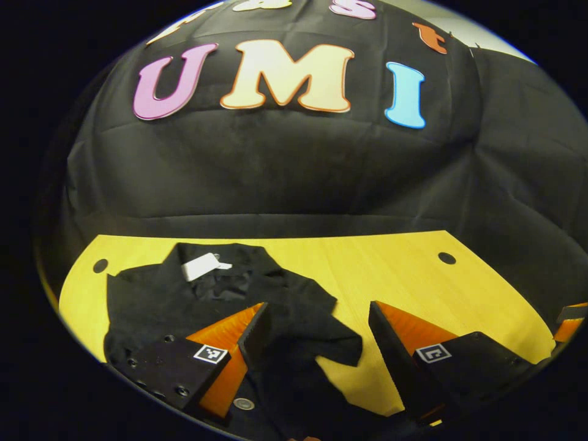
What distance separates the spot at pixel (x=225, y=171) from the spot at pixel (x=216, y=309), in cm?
It comes to 38.2 centimetres.
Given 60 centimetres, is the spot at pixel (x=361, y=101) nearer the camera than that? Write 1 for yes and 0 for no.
1
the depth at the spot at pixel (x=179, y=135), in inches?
It's roughly 16.2 inches from the lens.
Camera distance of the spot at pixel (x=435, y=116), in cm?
Approximately 40.6 centimetres.
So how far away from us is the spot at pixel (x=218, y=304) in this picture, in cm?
Looks like 23.4 centimetres.
